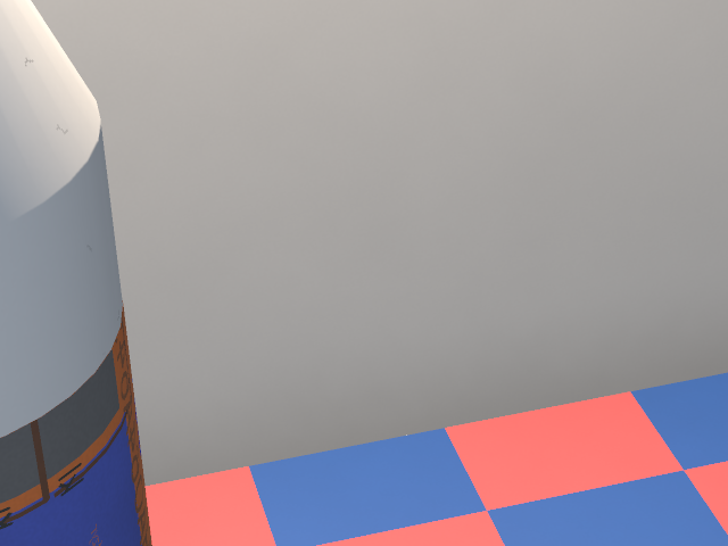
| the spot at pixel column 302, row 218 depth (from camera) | 442 mm |
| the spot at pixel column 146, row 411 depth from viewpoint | 462 mm |
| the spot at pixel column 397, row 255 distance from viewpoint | 457 mm |
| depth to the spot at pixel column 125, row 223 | 428 mm |
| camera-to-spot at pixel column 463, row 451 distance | 486 mm |
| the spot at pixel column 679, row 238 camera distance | 481 mm |
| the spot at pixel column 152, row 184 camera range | 424 mm |
